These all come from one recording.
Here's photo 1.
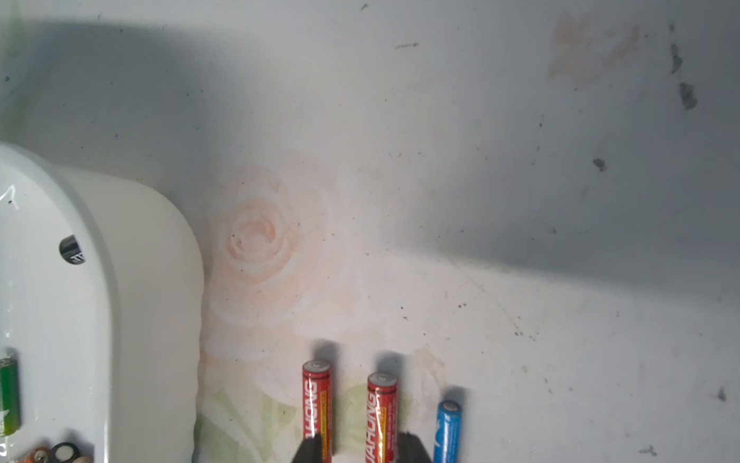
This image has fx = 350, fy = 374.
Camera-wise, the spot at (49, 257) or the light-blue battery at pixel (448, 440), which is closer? light-blue battery at pixel (448, 440)
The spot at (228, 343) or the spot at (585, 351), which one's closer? spot at (585, 351)
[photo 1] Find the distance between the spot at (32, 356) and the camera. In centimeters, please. 19.4
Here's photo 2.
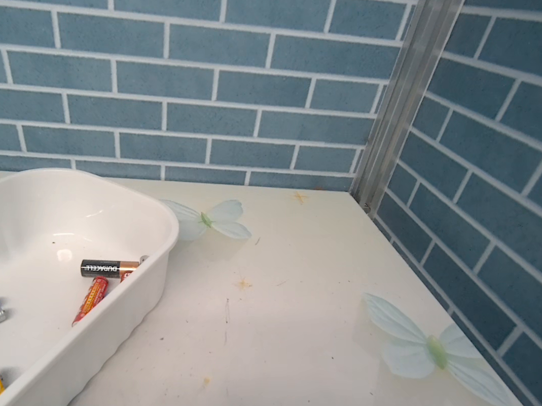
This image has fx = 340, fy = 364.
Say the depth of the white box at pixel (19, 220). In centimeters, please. 26.9
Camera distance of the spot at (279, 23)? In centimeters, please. 42.7
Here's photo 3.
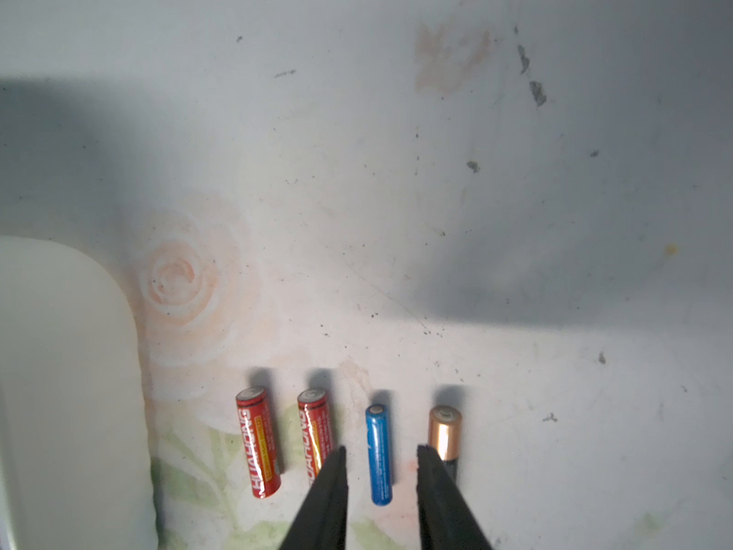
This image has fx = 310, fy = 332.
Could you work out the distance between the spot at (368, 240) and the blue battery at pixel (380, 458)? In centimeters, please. 9.2
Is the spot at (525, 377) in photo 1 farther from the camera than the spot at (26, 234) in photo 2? no
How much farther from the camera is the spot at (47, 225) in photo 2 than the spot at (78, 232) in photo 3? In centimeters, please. 14.6
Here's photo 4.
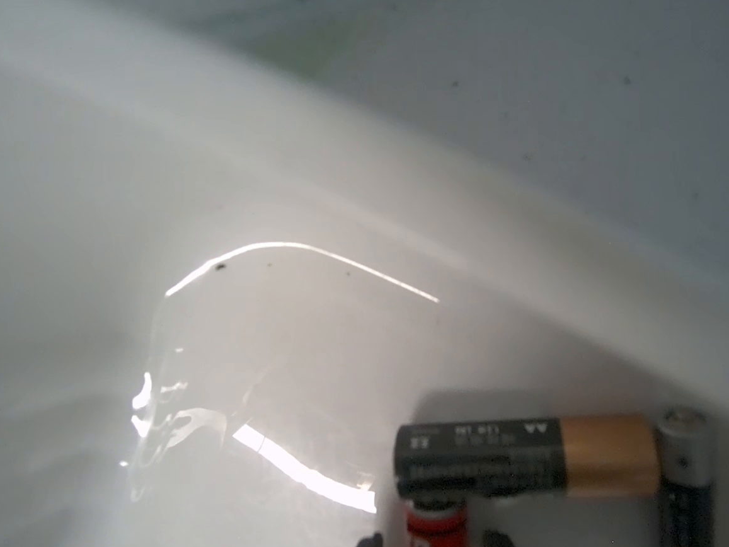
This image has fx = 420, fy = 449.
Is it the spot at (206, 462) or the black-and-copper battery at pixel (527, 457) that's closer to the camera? black-and-copper battery at pixel (527, 457)
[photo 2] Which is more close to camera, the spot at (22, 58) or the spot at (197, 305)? spot at (197, 305)
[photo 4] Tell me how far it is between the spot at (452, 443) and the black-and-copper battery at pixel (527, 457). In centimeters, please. 1.5
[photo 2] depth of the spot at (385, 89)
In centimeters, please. 50.8
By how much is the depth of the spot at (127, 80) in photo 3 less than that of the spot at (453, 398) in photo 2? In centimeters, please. 13.5
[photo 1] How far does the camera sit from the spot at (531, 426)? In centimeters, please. 15.1
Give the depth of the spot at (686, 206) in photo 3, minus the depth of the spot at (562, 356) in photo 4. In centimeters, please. 3.1
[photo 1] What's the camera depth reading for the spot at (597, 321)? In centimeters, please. 14.4
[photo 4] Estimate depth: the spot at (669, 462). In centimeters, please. 7.0
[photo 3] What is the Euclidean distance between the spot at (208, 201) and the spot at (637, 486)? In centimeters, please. 22.6
